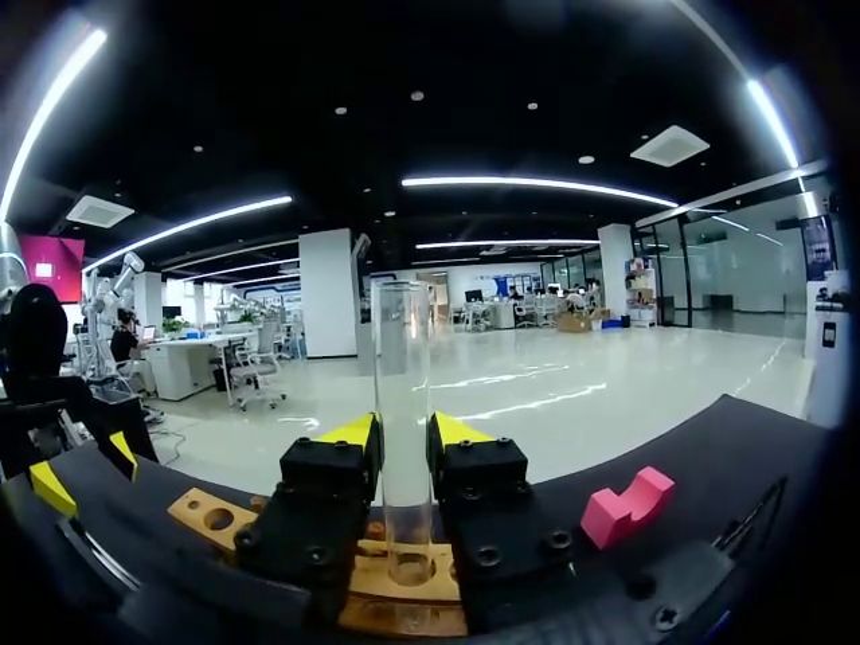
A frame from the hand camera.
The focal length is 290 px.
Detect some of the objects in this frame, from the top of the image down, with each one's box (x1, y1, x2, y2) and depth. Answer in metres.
- white office chair: [570, 293, 587, 313], 5.394 m
- white office chair: [535, 297, 559, 328], 5.565 m
- white office chair: [515, 300, 538, 328], 5.630 m
- white desk: [485, 301, 515, 329], 5.668 m
- white office chair: [465, 302, 489, 332], 5.643 m
- cardboard box: [556, 313, 591, 333], 5.352 m
- green potted plant: [163, 317, 189, 339], 2.999 m
- white office chair: [230, 320, 286, 411], 2.538 m
- white desk: [144, 332, 254, 404], 2.598 m

